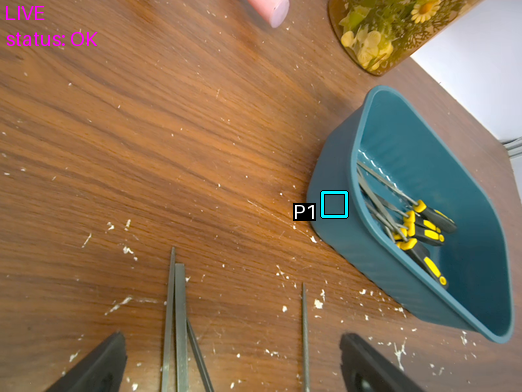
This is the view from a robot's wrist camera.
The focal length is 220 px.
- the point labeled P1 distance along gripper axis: 0.102 m
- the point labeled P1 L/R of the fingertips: right
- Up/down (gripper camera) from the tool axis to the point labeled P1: up
